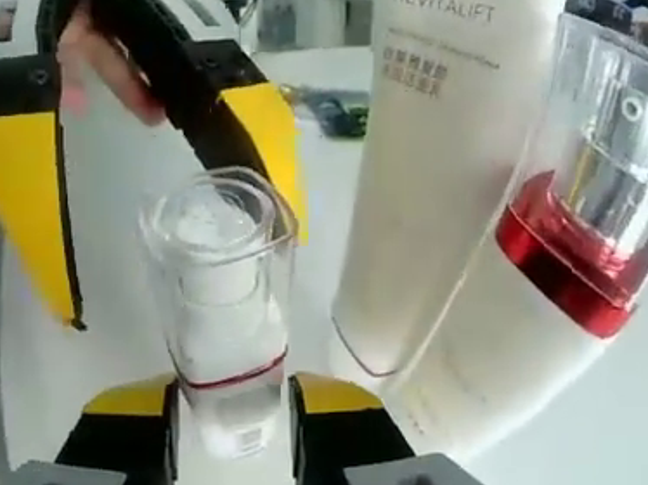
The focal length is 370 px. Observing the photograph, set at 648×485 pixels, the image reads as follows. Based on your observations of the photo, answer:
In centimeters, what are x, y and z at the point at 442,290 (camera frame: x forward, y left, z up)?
(9.7, -3.3, -1.3)

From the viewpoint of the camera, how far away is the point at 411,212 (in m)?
0.10

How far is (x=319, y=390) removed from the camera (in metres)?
0.10

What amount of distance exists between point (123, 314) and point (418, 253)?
0.535 feet

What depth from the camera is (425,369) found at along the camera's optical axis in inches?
4.06

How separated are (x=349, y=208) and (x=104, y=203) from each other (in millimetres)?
194

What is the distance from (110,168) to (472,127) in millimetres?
319

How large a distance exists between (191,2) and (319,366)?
16.8 centimetres

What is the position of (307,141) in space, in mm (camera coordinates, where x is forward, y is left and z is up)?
(361, 14, 101)

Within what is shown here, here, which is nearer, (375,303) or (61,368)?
(375,303)

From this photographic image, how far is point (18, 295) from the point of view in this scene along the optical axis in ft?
0.57

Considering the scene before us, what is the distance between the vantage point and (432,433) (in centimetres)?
10.2

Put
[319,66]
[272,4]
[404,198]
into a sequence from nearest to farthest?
[404,198] → [319,66] → [272,4]

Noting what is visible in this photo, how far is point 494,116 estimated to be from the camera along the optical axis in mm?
73

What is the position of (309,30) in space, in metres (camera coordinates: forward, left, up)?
(3.504, 0.051, 2.268)

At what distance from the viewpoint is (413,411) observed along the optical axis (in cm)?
11.0

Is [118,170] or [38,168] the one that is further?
[118,170]

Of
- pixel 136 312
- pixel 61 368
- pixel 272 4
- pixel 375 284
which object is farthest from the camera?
pixel 272 4

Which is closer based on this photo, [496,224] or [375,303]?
[496,224]

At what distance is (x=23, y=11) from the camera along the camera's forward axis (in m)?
0.06

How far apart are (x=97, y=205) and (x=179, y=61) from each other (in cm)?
21.3

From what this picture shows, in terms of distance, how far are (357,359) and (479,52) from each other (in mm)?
119

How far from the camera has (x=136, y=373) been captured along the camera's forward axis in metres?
0.16
